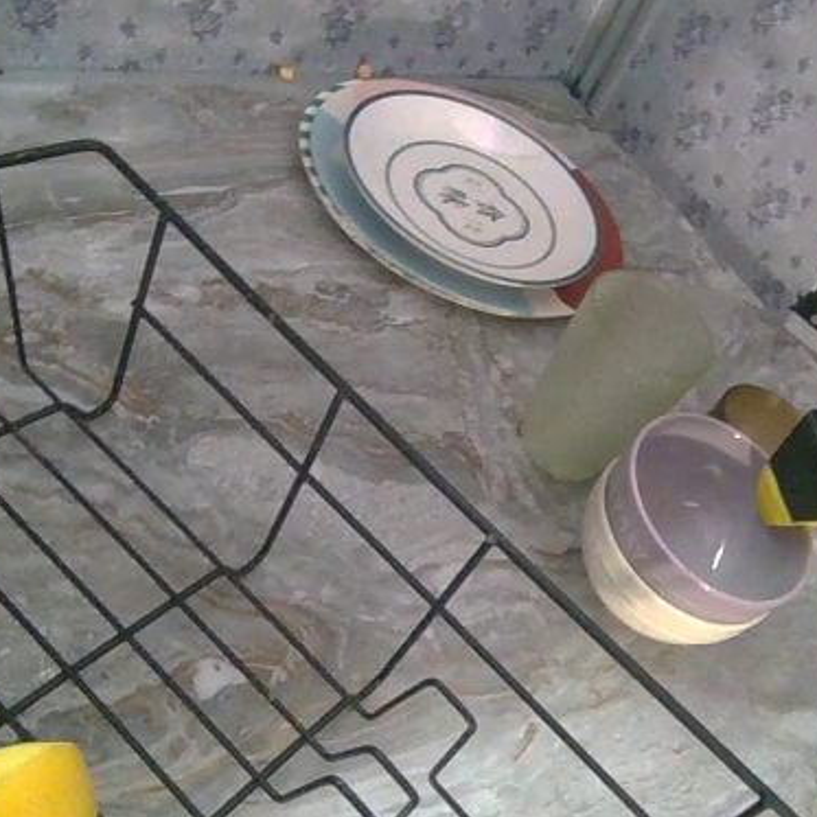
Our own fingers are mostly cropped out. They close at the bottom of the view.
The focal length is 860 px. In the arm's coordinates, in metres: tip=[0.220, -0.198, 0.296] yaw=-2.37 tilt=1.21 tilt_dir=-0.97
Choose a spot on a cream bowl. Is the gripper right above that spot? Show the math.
Cream bowl: pixel (640, 594)
Going straight down, the gripper lands: below the picture
Offset right in the picture ≈ 0.166 m
Offset up in the picture ≈ 0.204 m
Picture right, in the arm's axes = (cos(yaw), sin(yaw)) = (cos(-2.37), sin(-2.37)) = (-0.717, -0.697)
Picture up, in the arm's axes = (-sin(yaw), cos(yaw)) = (0.697, -0.717)
Move = offset right × picture right + offset up × picture up = 0.166 × (-0.717, -0.697) + 0.204 × (0.697, -0.717) = (0.023, -0.262) m
Goal = tip + move = (0.220, -0.198) + (0.023, -0.262) = (0.243, -0.460) m
Distance to move = √(0.023² + (-0.262)²) = 0.263 m
Lined up (within 0.02 m)? 0.263 ≥ 0.02, so no
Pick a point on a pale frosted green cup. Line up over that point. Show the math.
Pale frosted green cup: pixel (618, 371)
Going straight down, the gripper lands: below the picture
Offset right in the picture ≈ 0.138 m
Offset up in the picture ≈ 0.310 m
Picture right, in the arm's axes = (cos(yaw), sin(yaw)) = (cos(-2.37), sin(-2.37)) = (-0.717, -0.697)
Picture up, in the arm's axes = (-sin(yaw), cos(yaw)) = (0.697, -0.717)
Move = offset right × picture right + offset up × picture up = 0.138 × (-0.717, -0.697) + 0.310 × (0.697, -0.717) = (0.117, -0.318) m
Goal = tip + move = (0.220, -0.198) + (0.117, -0.318) = (0.337, -0.516) m
Distance to move = √(0.117² + (-0.318)²) = 0.339 m
Lined up before moving (within 0.02 m)? 0.339 ≥ 0.02, so no
